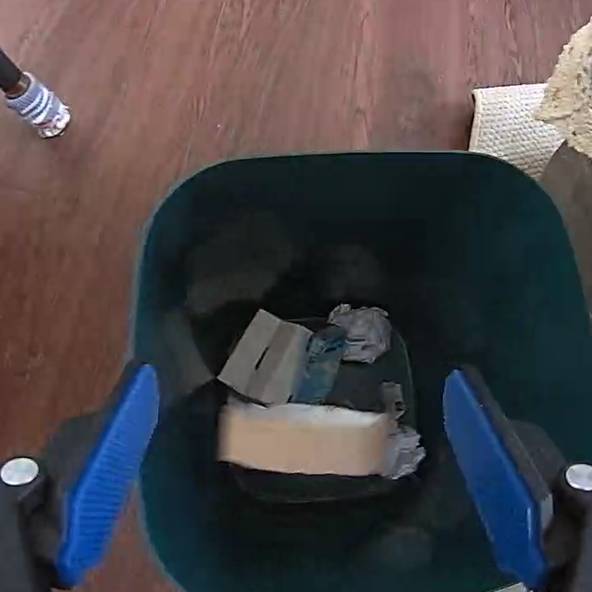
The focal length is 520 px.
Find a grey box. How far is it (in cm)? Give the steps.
Position in the image: (264, 362)
Opposite edges: (234, 347), (299, 373)
Span in the image = sqrt((299 - 234)^2 + (373 - 347)^2) = 70 px
Physical span: about 6.4 cm
Distance from the camera = focal length * physical span / span in the image = 520 * 6.4 / 70 = 47.5 cm
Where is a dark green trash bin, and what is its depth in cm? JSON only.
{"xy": [513, 218], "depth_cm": 28.3}
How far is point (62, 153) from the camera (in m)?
0.57
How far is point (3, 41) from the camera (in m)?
0.64
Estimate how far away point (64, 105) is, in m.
0.58
